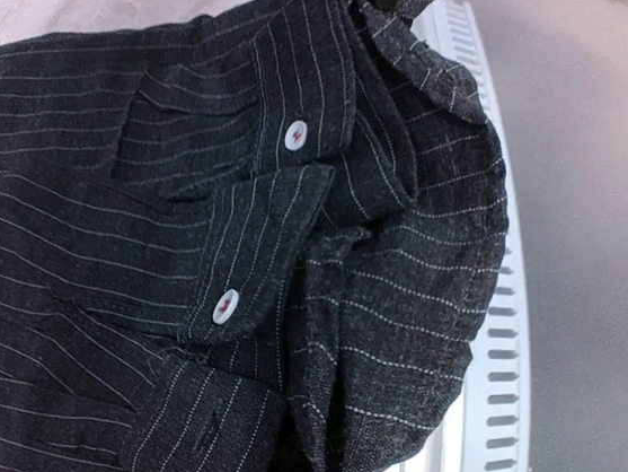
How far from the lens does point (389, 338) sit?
0.096 m

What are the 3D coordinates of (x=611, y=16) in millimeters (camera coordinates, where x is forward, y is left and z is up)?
(365, -390, 292)

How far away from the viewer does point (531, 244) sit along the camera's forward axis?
198mm

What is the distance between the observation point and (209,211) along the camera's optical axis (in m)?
0.151

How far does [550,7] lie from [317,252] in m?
0.407

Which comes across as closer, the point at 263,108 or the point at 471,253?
the point at 471,253

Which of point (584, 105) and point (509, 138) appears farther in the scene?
point (584, 105)

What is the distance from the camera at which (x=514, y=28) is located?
28.0 centimetres

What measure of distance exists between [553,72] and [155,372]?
340 millimetres

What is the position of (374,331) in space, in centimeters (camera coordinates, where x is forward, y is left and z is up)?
(9.8, -1.5, -2.4)

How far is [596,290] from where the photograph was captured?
196 millimetres

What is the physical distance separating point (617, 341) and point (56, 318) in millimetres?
293

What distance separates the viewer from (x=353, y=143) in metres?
0.118

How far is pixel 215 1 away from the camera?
0.232 m

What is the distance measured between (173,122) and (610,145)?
0.311 m

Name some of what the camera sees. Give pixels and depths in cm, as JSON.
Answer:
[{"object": "slotted metal rail", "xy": [491, 343], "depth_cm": 17.3}]

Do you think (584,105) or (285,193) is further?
(584,105)

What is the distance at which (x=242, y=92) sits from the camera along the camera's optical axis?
172mm
